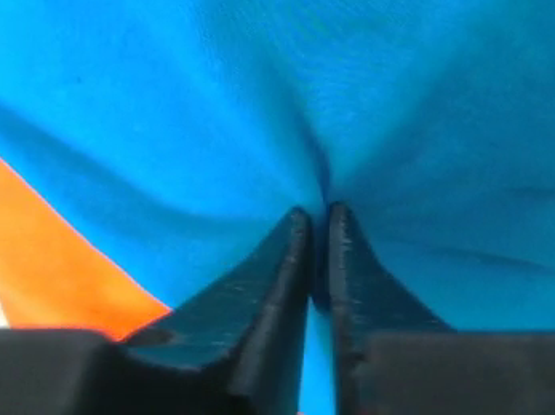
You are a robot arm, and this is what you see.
**is pixel 200,323 further away than 6.2 centimeters from cam
Write 1 for yes and 0 for no.**
1

**Which object lies further away from the lens, pixel 10,56 or pixel 13,222? Tell me briefly.**
Pixel 13,222 sits farther back.

**Estimate the distance that separates pixel 10,56 and pixel 200,323. Round it. Tell me briefly.**
It's about 10 centimeters.

**How far into the scene is pixel 58,270, counting from the camera? Round it. Tell me briefly.**
I'd estimate 18 centimeters.

